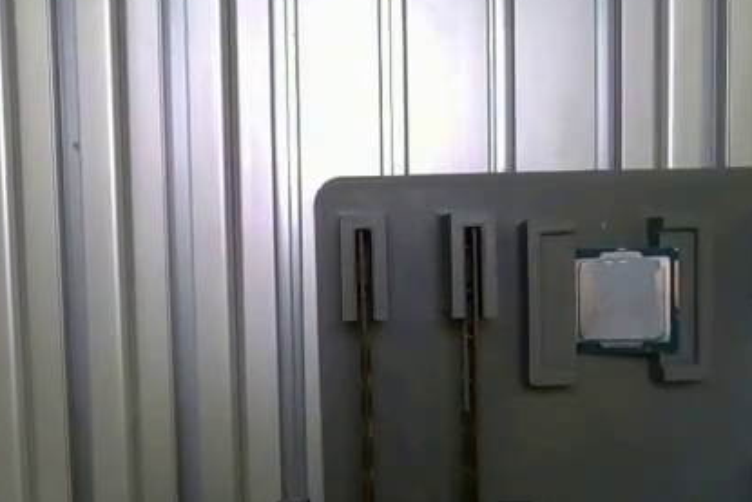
(1) What's the distance to the processor chip from the camera position (inches)? No need to be exact. Write numbers in words.
Solution: ten inches
(2) Does the processor chip have a width larger than 0.5 inches? Return a boolean.
Solution: true
